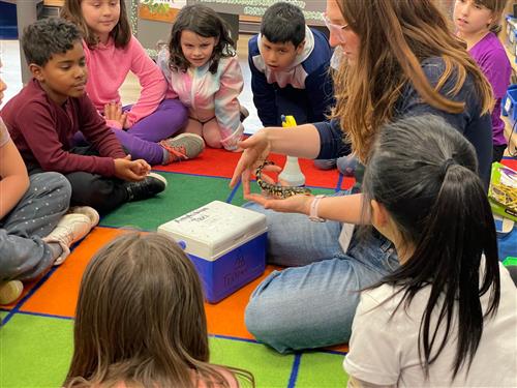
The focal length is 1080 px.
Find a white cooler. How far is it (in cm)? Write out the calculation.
Position in the image: (221, 245)
Edges: (187, 213), (255, 277)
Span in the image = √((255 - 187)² + (277 - 213)²) = 93 px
Actual span ≈ 25.1 cm
Depth = focal length · actual span / span in the image = 1080 · 25.1 / 93 = 291.5 cm
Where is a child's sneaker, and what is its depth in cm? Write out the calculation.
Position in the image: (71, 231)
Edges: (54, 264), (93, 209)
Span in the image = √((93 - 54)² + (264 - 209)²) = 67 px
Actual span ≈ 19.5 cm
Depth = focal length · actual span / span in the image = 1080 · 19.5 / 67 = 314.3 cm
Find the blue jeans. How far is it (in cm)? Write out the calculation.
Position in the image: (313, 281)
Edges: (262, 341), (357, 228)
Span in the image = √((357 - 262)² + (341 - 228)²) = 148 px
Actual span ≈ 37.3 cm
Depth = focal length · actual span / span in the image = 1080 · 37.3 / 148 = 272.2 cm
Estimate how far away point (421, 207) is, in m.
2.128
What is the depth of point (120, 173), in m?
3.351
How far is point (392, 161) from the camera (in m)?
2.159
